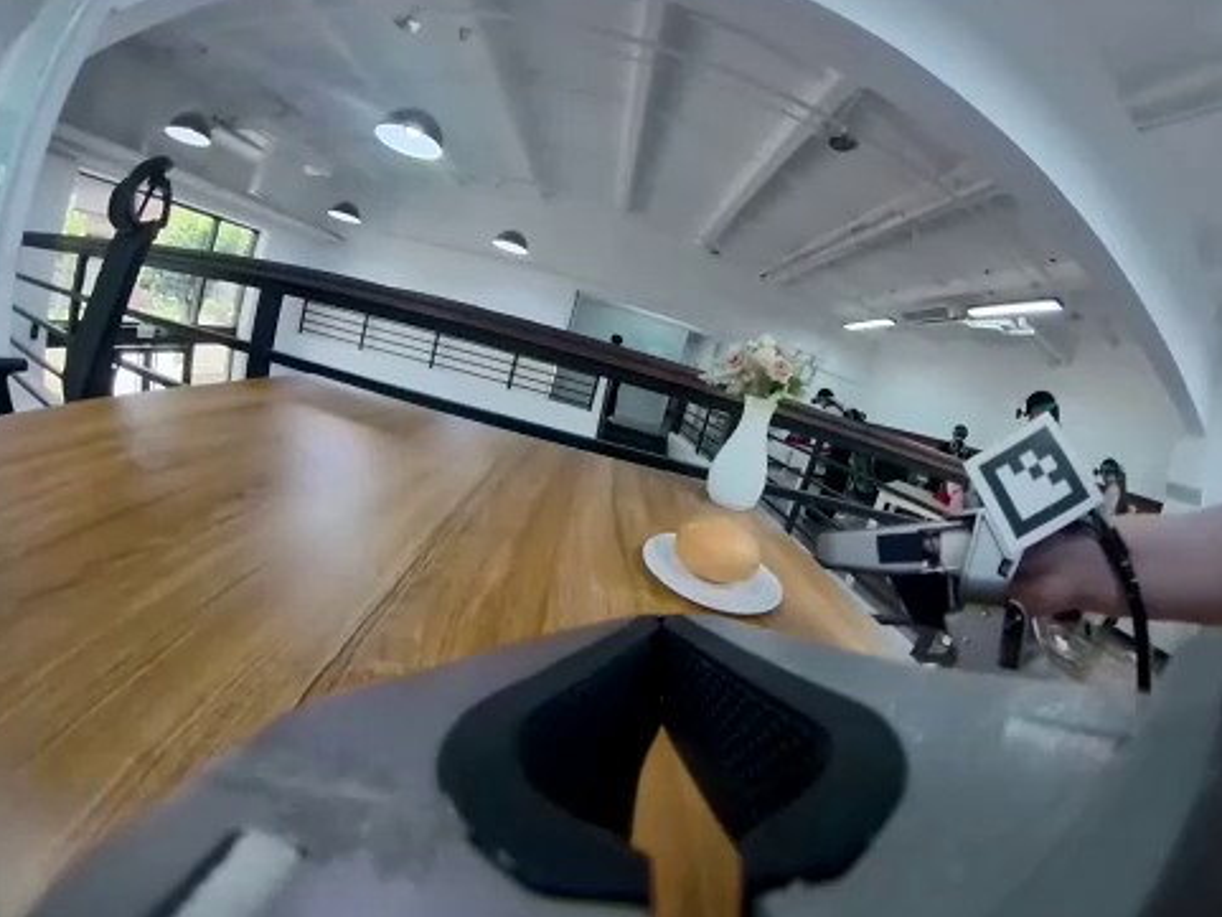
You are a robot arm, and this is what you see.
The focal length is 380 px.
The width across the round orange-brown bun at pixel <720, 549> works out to 8.2 centimeters.
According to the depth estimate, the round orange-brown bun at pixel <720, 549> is 35.8 centimeters from the camera.
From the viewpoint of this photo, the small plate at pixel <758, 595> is 36.4 centimeters away.
